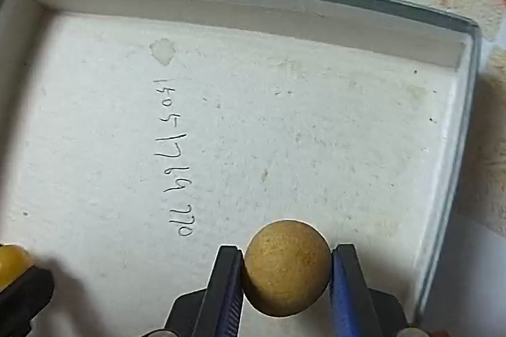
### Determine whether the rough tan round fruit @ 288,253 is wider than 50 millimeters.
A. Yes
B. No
B

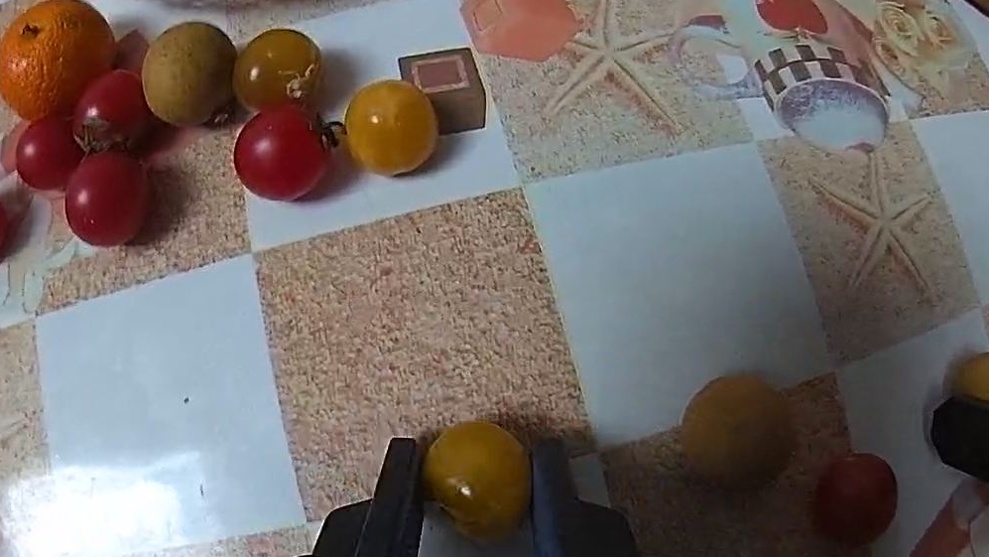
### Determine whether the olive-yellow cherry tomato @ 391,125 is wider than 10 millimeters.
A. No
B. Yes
B

